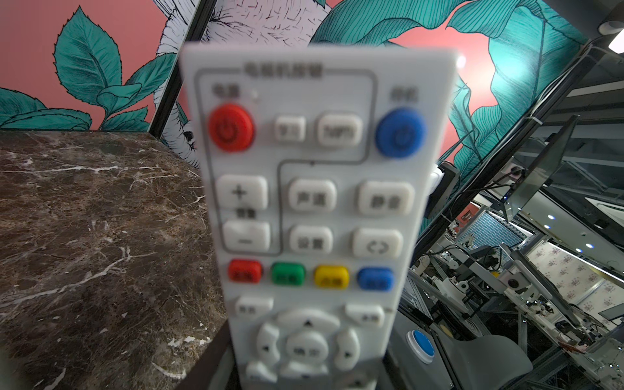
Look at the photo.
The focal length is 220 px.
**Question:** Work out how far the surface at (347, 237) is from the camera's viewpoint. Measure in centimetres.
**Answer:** ~4.9cm.

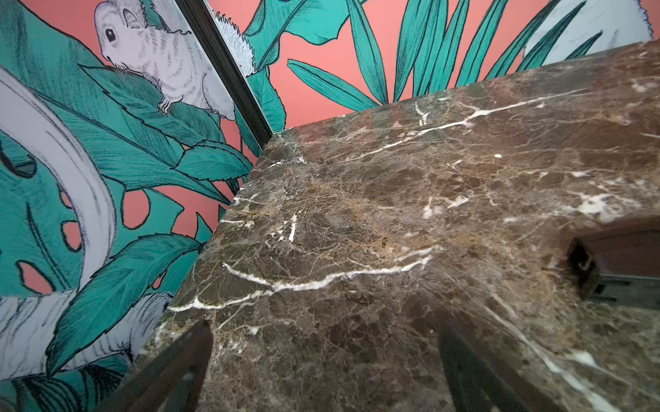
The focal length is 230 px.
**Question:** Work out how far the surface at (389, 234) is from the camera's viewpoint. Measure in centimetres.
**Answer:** ~22.5cm.

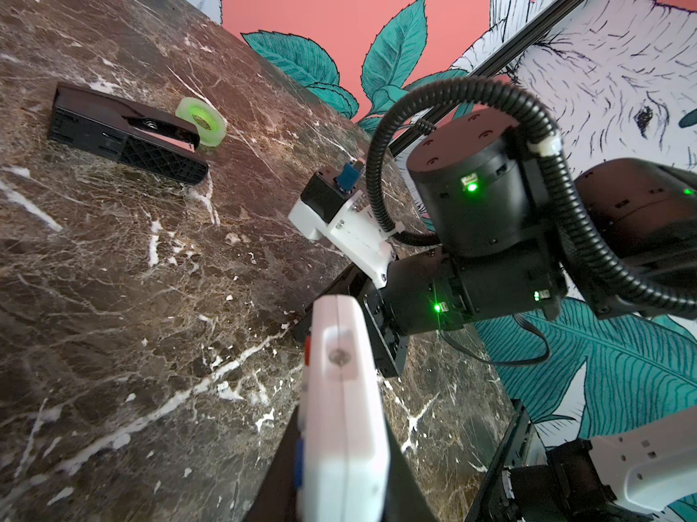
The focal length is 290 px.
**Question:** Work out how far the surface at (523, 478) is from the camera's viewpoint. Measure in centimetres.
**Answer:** ~43.7cm.

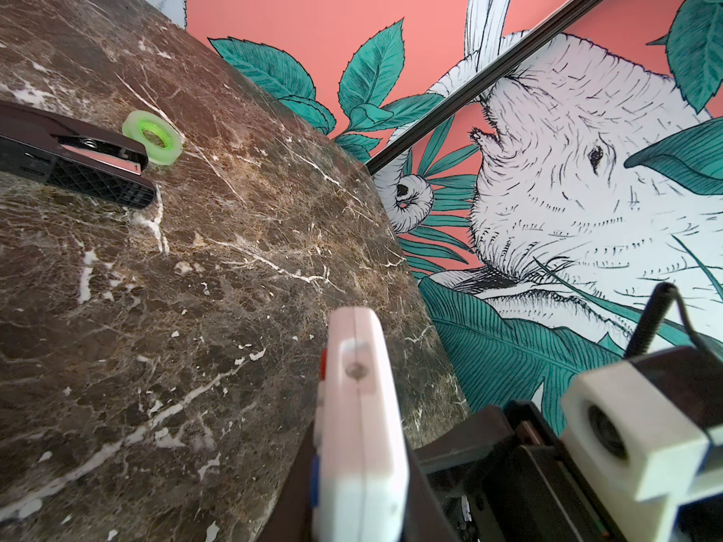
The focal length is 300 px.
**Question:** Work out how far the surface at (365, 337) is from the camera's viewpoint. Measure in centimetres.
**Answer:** ~7.7cm.

